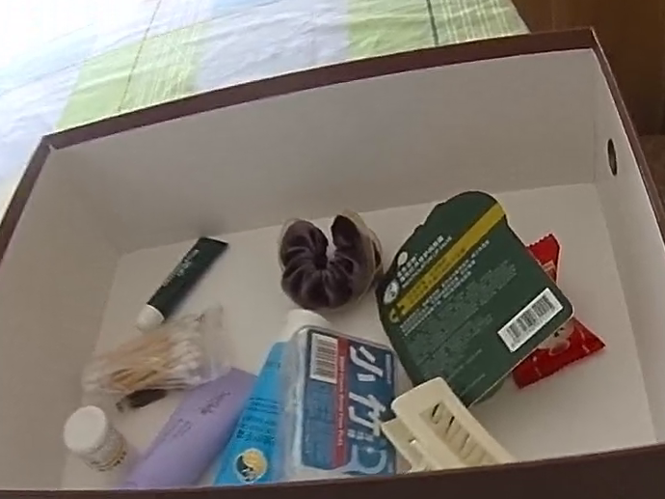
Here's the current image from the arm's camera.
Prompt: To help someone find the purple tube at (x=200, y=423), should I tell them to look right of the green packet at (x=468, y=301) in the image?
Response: No

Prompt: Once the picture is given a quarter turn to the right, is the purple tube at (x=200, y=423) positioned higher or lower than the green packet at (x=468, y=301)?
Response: Higher

